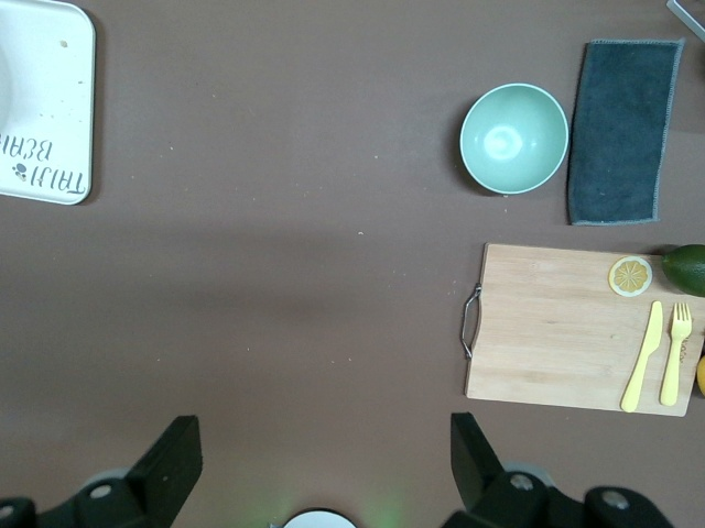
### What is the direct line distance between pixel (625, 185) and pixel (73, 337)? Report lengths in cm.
approx. 84.2 cm

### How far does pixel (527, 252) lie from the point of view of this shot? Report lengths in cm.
approx. 59.2 cm

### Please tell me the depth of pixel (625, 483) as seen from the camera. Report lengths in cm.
approx. 66.3 cm

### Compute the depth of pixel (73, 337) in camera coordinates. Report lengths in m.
approx. 0.660 m

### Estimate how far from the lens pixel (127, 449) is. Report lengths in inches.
approx. 27.4 in

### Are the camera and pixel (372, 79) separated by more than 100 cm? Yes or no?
no

